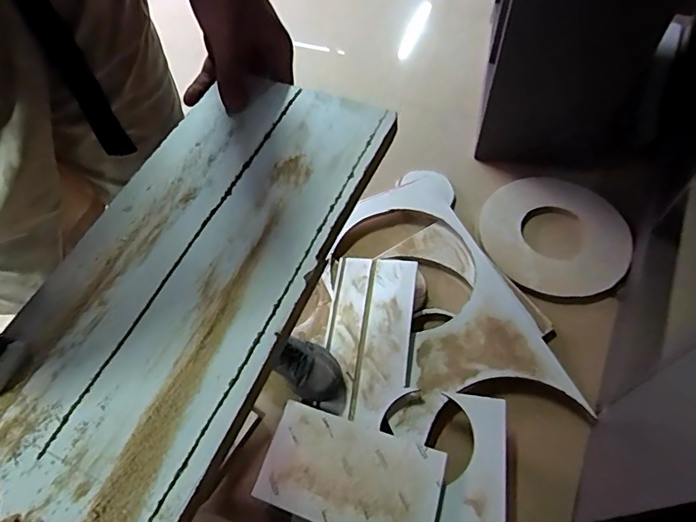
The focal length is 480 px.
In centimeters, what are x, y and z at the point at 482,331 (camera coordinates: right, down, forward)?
(29.8, 15.8, 105.9)

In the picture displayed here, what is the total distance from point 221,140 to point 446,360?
0.801 metres

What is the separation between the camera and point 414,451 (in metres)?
0.915

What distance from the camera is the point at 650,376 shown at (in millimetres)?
891

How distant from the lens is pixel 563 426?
97.9 cm

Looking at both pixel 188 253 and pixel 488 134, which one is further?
pixel 488 134

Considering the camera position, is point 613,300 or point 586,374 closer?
point 586,374

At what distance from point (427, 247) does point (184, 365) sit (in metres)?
1.002

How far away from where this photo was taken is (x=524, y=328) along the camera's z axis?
1.079 meters

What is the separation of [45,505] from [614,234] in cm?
125.6

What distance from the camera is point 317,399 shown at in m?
1.000

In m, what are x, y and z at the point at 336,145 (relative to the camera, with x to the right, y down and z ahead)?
(-0.009, -0.085, 0.352)

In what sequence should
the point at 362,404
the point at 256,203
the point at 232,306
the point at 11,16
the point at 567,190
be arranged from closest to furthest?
the point at 232,306, the point at 256,203, the point at 11,16, the point at 362,404, the point at 567,190

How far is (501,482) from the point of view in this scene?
2.784ft

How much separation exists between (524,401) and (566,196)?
1.864 feet

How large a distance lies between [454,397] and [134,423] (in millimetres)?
804

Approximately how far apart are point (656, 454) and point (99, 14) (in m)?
1.077

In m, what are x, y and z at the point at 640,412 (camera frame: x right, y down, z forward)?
(0.557, 0.288, 0.906)

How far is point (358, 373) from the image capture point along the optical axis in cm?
101.3

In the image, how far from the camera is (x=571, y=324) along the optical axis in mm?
1117

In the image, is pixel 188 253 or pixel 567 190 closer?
pixel 188 253

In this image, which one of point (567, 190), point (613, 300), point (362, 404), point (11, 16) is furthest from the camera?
point (567, 190)

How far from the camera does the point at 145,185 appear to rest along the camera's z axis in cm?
33.8
